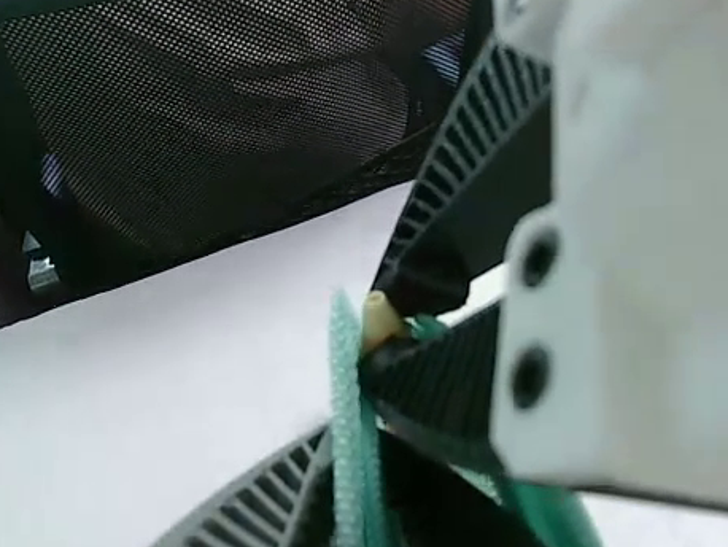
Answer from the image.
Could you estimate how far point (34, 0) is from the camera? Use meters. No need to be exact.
about 0.49 meters

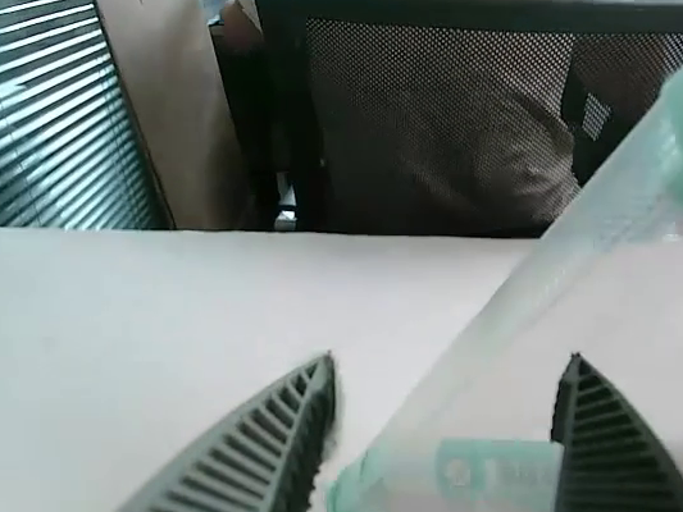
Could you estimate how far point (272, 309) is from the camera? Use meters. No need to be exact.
about 0.36 meters

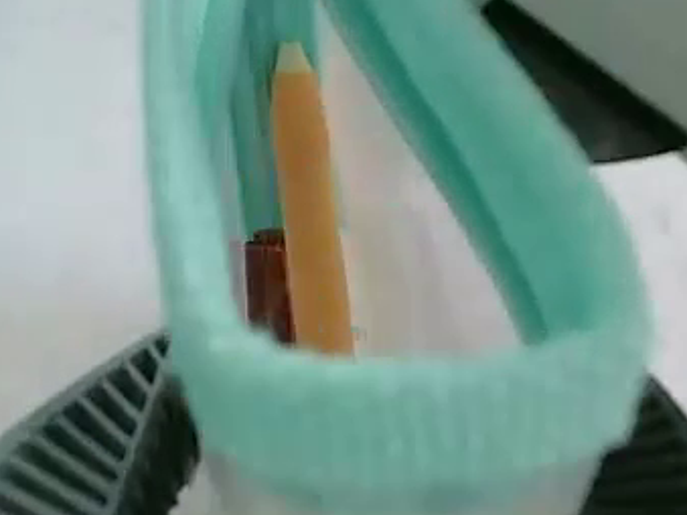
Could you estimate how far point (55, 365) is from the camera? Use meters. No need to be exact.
about 0.29 meters

